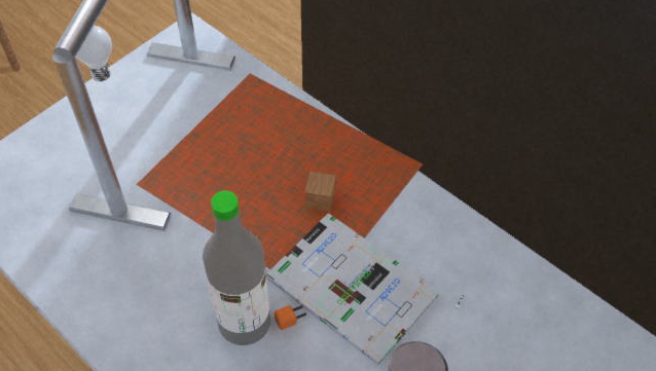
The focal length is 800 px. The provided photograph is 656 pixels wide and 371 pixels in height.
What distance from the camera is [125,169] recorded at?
1298 millimetres

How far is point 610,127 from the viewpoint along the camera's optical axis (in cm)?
139.2

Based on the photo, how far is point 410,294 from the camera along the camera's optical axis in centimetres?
115.8

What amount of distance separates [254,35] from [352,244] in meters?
1.74

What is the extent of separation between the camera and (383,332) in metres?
1.12

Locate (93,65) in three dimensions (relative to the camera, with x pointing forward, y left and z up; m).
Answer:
(1.043, 0.310, 0.159)

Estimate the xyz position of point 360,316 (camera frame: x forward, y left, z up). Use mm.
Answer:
(1137, -46, -185)

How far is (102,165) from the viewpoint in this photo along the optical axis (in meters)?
1.12

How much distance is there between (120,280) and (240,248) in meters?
0.31

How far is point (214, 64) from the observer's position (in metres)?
1.42

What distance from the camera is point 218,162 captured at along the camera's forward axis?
1.31m

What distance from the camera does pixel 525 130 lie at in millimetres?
1545

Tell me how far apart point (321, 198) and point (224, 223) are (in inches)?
13.34

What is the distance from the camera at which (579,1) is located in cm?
127.3

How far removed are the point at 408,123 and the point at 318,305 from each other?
75.5 cm

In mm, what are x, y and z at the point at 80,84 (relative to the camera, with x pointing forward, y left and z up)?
(995, 311, 127)

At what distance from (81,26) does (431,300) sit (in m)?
0.60
